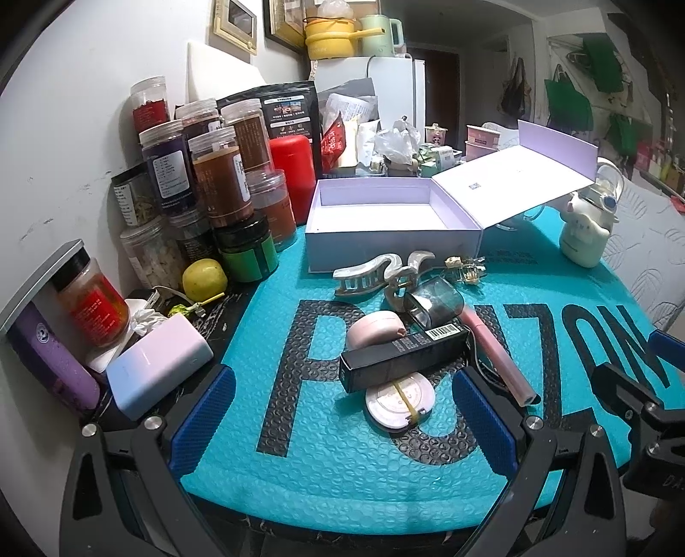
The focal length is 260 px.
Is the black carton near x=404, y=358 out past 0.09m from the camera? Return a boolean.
true
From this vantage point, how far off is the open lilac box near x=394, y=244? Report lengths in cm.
30.7
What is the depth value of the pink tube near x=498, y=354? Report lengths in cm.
18.8
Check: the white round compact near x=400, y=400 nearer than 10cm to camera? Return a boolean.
false
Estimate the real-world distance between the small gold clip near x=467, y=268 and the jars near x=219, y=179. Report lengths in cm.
30.8
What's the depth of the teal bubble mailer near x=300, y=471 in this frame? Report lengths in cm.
15.4
